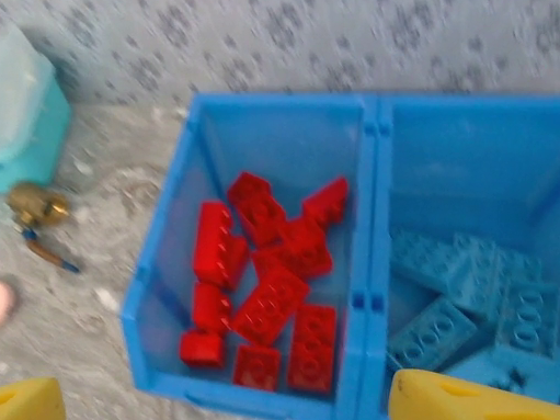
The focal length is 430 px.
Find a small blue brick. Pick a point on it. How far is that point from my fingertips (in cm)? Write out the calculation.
Where the fingertips would meet: at (226, 394), depth ≈ 9.3 cm
Small blue brick: at (437, 332), depth ≈ 31.4 cm
Forward = object depth - fingertip depth = 31.4 - 9.3 = 22.1 cm
Right of the fingertips ≈ 15.8 cm
Down from the fingertips ≈ 3.9 cm
Distance = √(forward² + right² + down²) = √(22.1² + 15.8² + 3.9²) = 27.4 cm
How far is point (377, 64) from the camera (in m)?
0.426
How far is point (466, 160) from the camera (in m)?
0.351
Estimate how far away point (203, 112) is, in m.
0.364
